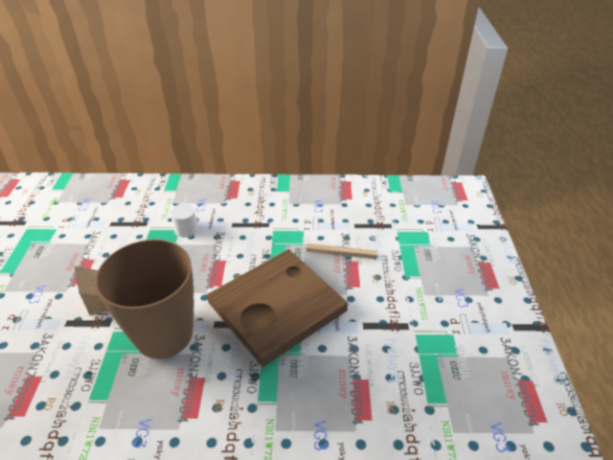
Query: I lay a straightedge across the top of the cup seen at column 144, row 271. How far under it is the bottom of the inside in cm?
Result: 9.6
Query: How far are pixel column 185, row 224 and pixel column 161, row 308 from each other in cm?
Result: 21.3
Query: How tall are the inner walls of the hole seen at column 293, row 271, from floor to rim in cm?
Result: 0.5
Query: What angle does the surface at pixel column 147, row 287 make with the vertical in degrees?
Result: 9
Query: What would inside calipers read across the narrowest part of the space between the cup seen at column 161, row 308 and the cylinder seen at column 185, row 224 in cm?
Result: 12.0
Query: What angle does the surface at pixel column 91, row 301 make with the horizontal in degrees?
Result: 90
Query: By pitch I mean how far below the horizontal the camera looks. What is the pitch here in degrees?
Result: 43
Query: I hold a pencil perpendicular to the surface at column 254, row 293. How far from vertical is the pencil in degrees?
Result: 0
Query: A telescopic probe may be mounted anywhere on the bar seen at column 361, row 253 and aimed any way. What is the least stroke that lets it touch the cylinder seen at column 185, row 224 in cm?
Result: 15.3
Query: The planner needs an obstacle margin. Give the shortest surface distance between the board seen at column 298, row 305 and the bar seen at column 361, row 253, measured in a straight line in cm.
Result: 2.3
